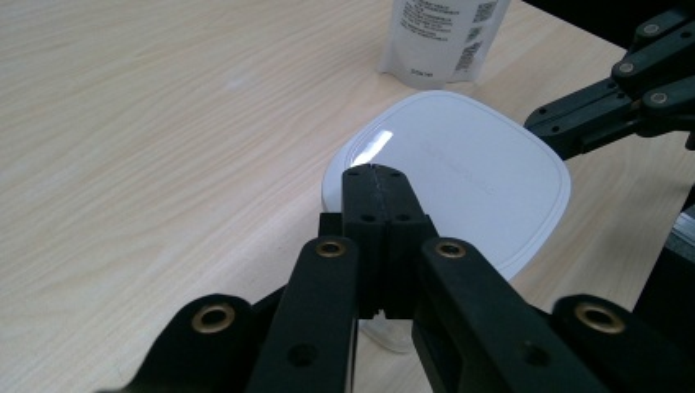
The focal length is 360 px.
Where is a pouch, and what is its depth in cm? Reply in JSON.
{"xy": [441, 36], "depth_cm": 28.4}
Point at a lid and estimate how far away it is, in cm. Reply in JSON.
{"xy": [484, 164], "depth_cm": 12.2}
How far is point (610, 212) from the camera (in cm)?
27.3
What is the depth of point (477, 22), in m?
0.28
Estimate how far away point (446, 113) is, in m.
0.14
